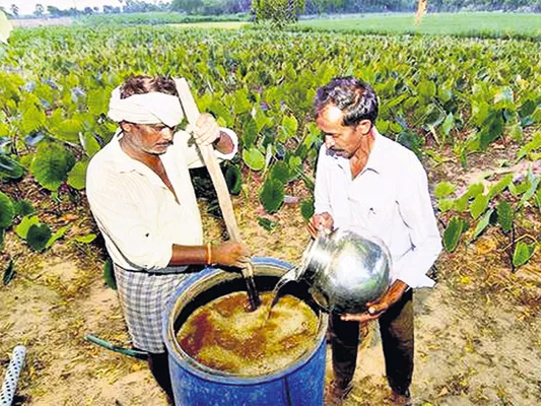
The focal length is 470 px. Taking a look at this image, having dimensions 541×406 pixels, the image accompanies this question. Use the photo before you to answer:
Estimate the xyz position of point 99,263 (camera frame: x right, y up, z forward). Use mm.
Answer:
(-1358, -482, 3812)

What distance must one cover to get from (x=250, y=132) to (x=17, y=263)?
2.23m

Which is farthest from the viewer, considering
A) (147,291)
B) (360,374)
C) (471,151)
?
(471,151)

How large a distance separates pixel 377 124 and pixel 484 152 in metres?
2.20

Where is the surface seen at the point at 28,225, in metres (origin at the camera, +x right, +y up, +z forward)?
(-1.73, -0.16, 3.46)

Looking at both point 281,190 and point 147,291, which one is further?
point 281,190

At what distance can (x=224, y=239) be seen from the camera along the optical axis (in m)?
4.09

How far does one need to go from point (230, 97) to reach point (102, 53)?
9120 mm

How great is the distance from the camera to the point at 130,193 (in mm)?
1703

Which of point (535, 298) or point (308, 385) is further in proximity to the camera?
point (535, 298)

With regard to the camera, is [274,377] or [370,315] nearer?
[274,377]

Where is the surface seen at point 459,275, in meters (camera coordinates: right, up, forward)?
(1.44, -0.55, 3.52)

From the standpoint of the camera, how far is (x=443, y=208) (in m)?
3.90

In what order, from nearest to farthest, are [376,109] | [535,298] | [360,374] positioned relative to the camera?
1. [376,109]
2. [360,374]
3. [535,298]

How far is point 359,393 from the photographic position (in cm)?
258

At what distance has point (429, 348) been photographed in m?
2.85

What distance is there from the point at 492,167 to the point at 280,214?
2866 millimetres

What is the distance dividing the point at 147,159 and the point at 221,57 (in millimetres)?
10209

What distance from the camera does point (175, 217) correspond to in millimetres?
1880

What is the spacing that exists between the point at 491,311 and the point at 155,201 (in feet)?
8.11

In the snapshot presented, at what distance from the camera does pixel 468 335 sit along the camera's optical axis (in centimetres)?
294

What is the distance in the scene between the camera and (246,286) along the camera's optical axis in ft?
6.21

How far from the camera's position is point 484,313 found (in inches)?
123
